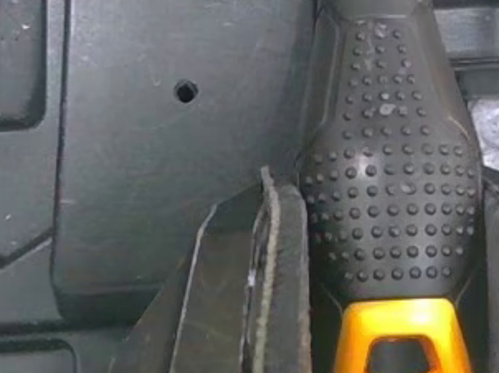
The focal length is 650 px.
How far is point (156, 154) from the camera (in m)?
0.108
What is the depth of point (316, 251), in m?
0.079
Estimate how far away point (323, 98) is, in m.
0.083
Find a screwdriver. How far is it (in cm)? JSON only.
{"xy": [389, 162], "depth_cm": 7.9}
